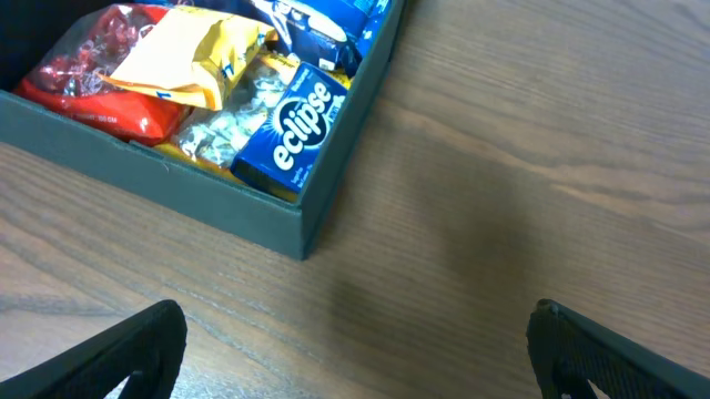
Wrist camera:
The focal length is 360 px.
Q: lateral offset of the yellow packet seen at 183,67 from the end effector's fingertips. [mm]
Should be 83 mm left.
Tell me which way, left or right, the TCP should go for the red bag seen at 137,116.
The answer is left.
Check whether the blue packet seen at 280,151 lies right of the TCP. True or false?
False
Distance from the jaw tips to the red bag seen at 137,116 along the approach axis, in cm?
The red bag seen at 137,116 is 11.4 cm ahead.
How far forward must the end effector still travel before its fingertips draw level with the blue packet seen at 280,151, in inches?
3.7 in or so.
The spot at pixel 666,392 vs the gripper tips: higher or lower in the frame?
In the frame, the spot at pixel 666,392 appears lower than the gripper tips.
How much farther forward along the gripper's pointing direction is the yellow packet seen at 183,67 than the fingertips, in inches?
Approximately 4.5 in.
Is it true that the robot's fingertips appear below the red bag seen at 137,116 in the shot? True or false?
True.
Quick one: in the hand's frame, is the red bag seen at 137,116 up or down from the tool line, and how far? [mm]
Shift 32 mm up.
